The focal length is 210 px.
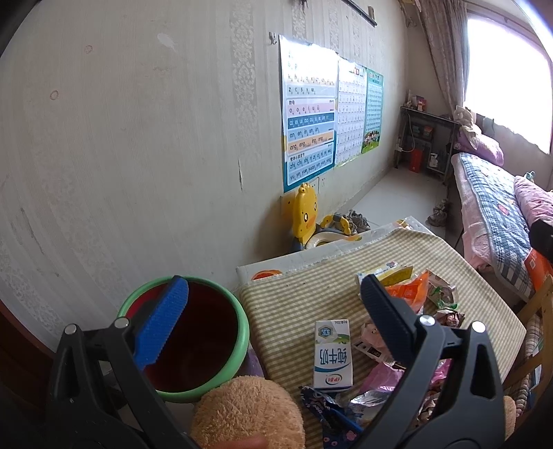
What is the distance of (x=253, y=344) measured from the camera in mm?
314

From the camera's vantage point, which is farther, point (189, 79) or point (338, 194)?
point (338, 194)

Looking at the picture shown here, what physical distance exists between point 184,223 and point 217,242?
14.8cm

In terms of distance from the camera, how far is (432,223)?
49.04 inches

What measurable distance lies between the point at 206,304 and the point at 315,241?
0.65 meters

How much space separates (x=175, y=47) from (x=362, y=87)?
107.8cm

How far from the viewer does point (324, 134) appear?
0.89 metres

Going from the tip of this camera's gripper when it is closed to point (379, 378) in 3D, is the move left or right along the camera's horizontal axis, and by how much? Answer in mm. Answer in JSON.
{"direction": "right", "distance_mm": 138}

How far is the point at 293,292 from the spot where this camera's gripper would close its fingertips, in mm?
277

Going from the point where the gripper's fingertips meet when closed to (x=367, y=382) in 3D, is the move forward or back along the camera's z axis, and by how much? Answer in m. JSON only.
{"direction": "forward", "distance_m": 0.069}

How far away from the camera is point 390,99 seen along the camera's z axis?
1.47 metres

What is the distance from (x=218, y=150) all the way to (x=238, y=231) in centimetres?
29.3

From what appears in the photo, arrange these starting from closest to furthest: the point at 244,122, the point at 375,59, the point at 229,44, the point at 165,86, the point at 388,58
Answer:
1. the point at 165,86
2. the point at 229,44
3. the point at 244,122
4. the point at 375,59
5. the point at 388,58

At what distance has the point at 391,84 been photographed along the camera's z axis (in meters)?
1.39

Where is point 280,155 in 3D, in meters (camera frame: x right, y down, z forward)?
(0.019, -0.218, 0.730)

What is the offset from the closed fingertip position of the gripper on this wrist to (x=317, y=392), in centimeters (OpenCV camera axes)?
(5.3, 18.8, 6.6)

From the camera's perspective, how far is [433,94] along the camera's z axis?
1.71 m

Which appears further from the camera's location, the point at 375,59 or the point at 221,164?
the point at 375,59

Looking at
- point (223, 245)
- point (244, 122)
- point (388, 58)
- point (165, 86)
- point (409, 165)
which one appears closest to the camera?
point (165, 86)

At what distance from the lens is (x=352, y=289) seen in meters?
0.38

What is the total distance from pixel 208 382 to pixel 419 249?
1.757ft

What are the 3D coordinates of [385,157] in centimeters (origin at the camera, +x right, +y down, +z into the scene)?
(108.5, -58.5, 182.7)

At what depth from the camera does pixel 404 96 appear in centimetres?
185.5

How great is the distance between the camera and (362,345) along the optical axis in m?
0.25

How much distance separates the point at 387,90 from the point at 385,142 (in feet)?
1.65

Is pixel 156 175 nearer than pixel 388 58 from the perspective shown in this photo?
Yes

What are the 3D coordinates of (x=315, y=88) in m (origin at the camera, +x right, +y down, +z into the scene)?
(0.160, -0.511, 0.724)
